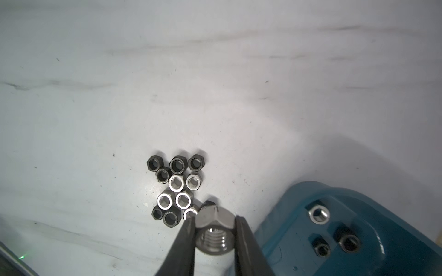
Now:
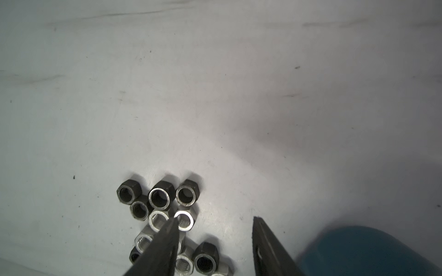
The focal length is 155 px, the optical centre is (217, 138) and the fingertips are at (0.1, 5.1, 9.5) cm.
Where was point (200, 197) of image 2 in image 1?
[205, 166]
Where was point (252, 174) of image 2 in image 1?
[240, 150]
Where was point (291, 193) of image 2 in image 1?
[266, 162]
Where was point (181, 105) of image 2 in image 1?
[194, 104]
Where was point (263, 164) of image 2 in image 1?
[247, 142]
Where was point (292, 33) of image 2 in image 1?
[264, 62]
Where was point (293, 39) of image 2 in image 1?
[264, 65]
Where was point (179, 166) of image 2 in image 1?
[191, 145]
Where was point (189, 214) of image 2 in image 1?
[197, 177]
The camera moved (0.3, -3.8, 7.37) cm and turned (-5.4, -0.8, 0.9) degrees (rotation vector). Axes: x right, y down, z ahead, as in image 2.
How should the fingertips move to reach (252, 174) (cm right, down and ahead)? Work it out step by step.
In image 1: (240, 150)
Lens distortion: small
Without the rotation = (240, 150) rotated by (5.4, 0.8, -0.9) degrees = (242, 135)
Parallax in y = 135 - 174 = -39 px
Pixels from centre = 135 - 138 = -3 px
Depth = (focal length * move down - pixels from centre * move ahead) / parallax = (155 * (-3.8) - (-3) * 7.37) / (-39) = (-589 - (-22.11)) / (-39) = -566.89 / (-39) = 14.5 cm
Right of the camera: about 3.3 cm
Down from the camera: about 3.2 cm
Offset = (right, down, depth) - fingertips = (3.3, 3.2, 14.5) - (0.1, 5.1, 9.5) = (3.2, -1.9, 5.0) cm
If I closed now, would that point be between the fingertips? no
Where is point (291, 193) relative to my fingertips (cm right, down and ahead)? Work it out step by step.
In image 1: (266, 162)
Lens distortion: small
Without the rotation = (266, 162) rotated by (5.4, 0.8, -0.9) degrees = (268, 147)
Parallax in y = 147 - 193 = -46 px
Pixels from centre = 147 - 138 = 9 px
Depth = (focal length * move down - pixels from centre * move ahead) / parallax = (155 * (-3.8) - 9 * 7.37) / (-46) = (-589 - 66.33) / (-46) = -655.33 / (-46) = 14.2 cm
Right of the camera: about 6.8 cm
Down from the camera: about 4.8 cm
Offset = (right, down, depth) - fingertips = (6.8, 4.8, 14.2) - (0.1, 5.1, 9.5) = (6.7, -0.3, 4.7) cm
If I closed now, would that point be between the fingertips? no
